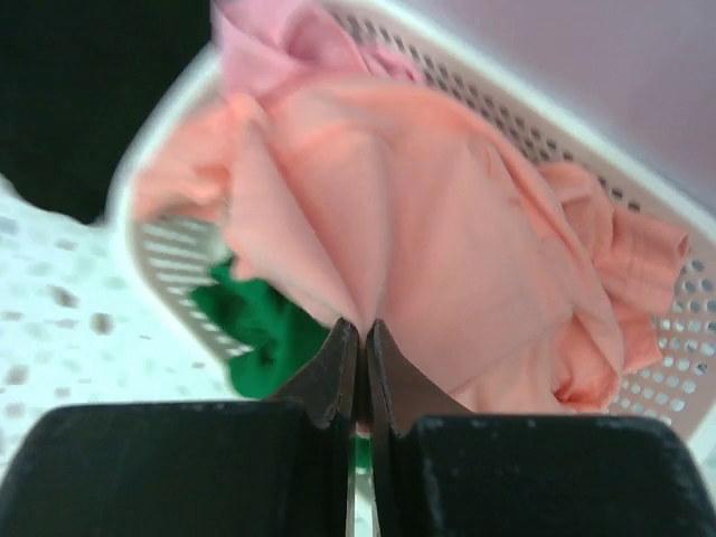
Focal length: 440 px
How far away from the viewer does point column 41, row 122 sit?
A. 12.6 inches B. 7.1 inches
Answer: A. 12.6 inches
Give the depth of point column 328, row 214 relative to the camera.
A. 7.1 inches B. 10.7 inches
Answer: A. 7.1 inches
Say how far point column 72, row 271 is from point column 328, row 214.
A. 24.8 inches B. 12.4 inches
Answer: B. 12.4 inches
I want to know how far point column 443, row 291 is from the camera.
A. 7.3 inches B. 5.1 inches
Answer: A. 7.3 inches
Distance from camera: which is greater, point column 452, row 324 or point column 86, row 43?
A. point column 86, row 43 B. point column 452, row 324
Answer: A. point column 86, row 43
Point column 72, row 271 nearer to the lens than point column 554, row 245?
A. Yes B. No
Answer: B. No
Measure point column 554, row 245 to point column 443, row 291, straight line.
A. 4.9 inches B. 3.2 inches
Answer: B. 3.2 inches
